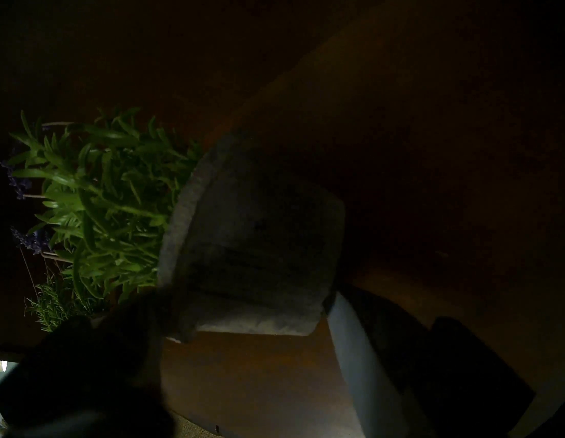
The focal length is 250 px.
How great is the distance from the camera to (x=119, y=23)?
145 mm

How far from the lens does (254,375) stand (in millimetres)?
163

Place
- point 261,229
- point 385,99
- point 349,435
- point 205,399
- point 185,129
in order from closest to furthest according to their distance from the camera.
point 261,229 → point 349,435 → point 385,99 → point 205,399 → point 185,129

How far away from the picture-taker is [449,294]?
0.104 m

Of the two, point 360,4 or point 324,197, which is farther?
point 360,4

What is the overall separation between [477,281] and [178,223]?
0.120 m

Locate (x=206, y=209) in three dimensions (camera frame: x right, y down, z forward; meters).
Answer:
(-0.025, -0.003, 0.080)

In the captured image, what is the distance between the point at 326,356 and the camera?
134 mm

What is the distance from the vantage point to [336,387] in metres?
0.126

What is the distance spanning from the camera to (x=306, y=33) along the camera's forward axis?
0.175 m

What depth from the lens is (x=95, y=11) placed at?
0.130 meters

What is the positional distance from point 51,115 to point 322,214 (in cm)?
29.8

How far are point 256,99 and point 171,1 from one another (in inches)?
4.18

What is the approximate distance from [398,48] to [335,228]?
12.5 centimetres

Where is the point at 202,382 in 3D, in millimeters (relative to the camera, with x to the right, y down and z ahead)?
(-66, 140, 197)

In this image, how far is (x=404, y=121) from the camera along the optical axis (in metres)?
0.132

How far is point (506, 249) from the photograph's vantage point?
92mm

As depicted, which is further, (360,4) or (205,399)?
(205,399)

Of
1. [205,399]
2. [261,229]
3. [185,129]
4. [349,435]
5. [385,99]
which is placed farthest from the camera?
[185,129]

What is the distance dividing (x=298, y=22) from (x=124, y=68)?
0.486ft

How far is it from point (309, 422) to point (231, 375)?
72mm

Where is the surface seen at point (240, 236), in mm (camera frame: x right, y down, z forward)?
(-14, 6, 85)

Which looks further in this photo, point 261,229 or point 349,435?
point 349,435
